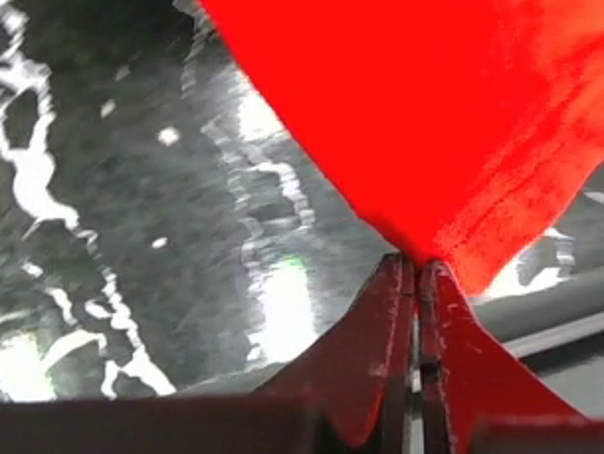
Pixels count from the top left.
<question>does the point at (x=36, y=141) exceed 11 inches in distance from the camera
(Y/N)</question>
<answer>N.</answer>
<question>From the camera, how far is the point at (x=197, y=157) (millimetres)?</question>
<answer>~193 millimetres.</answer>
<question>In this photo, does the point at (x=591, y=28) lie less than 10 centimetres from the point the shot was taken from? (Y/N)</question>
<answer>N.</answer>
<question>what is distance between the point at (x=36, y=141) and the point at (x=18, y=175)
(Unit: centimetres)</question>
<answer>~0.9 centimetres.</answer>
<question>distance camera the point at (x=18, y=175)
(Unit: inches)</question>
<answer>~7.2 inches.</answer>
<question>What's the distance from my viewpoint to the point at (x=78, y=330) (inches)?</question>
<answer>~8.3 inches.</answer>
